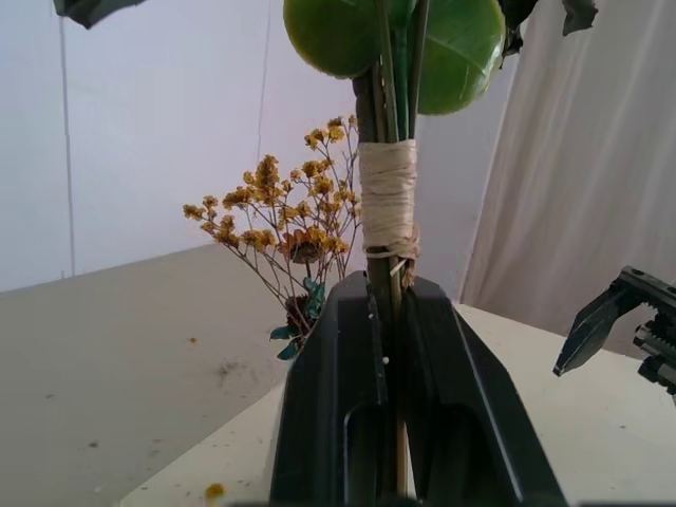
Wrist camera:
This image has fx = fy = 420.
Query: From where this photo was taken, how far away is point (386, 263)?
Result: 8.4 centimeters.
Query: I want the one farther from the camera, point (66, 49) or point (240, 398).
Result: Point (66, 49).
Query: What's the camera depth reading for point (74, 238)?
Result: 60.9 centimeters.
